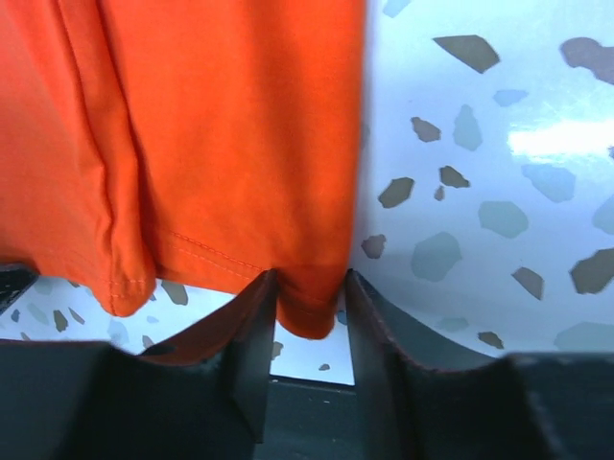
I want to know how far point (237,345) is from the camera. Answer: Roughly 7.8 cm.
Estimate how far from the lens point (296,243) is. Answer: The depth is 14.4 cm.
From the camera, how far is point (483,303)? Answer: The depth is 13.7 cm.
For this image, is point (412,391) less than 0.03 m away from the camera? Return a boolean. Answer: false
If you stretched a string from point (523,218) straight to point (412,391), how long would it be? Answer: Close to 9.1 cm.
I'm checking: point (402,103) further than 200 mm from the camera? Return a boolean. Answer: false
